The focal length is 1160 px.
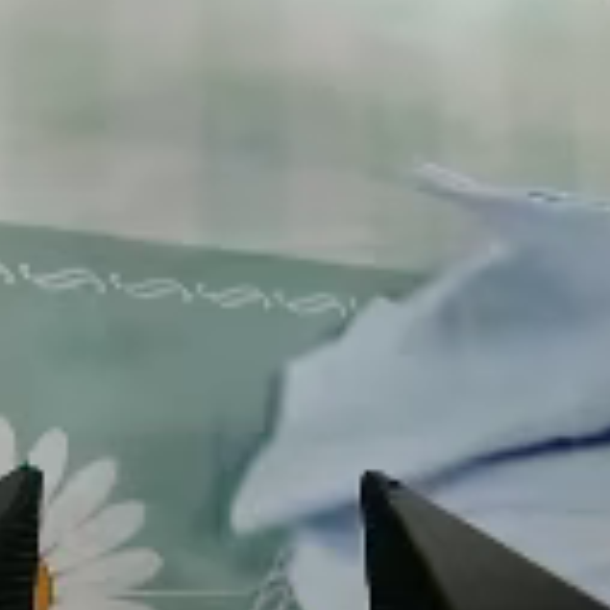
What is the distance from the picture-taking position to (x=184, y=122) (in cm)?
46.2

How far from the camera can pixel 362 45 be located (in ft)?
1.691

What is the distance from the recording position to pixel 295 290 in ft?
1.541

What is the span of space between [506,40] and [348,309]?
16.8cm

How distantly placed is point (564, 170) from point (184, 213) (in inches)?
7.94

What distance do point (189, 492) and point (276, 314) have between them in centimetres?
8.2

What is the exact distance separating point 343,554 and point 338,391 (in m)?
0.065

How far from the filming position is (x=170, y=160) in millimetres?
455

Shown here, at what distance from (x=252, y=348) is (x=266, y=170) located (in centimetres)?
7.6

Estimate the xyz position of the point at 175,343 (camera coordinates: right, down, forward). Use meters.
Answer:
(-0.049, 0.015, 0.437)

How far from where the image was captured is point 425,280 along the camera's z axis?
1.651 ft

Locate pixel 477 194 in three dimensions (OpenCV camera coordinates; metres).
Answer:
(0.077, -0.050, 0.527)

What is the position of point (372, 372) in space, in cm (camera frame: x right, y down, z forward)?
(2.8, 2.8, 47.8)

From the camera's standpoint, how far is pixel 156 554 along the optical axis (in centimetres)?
41.0

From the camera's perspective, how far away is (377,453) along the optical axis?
468 mm

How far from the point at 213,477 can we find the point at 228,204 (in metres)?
0.110

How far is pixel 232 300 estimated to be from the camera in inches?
17.88

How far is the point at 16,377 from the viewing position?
40.2 cm
